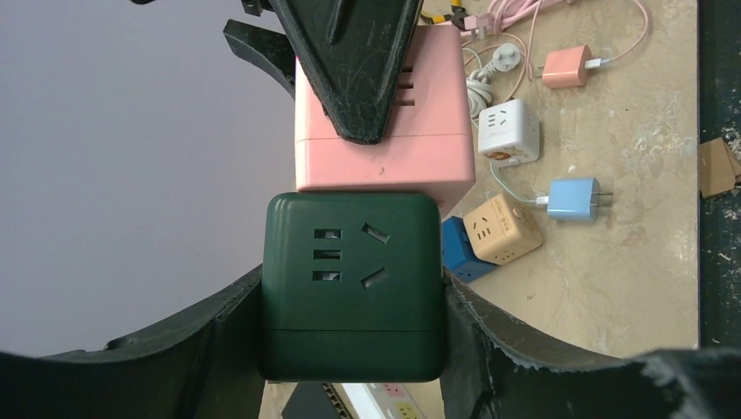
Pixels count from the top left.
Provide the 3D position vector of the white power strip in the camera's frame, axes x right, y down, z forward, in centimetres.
0.7, 21.6, 42.9
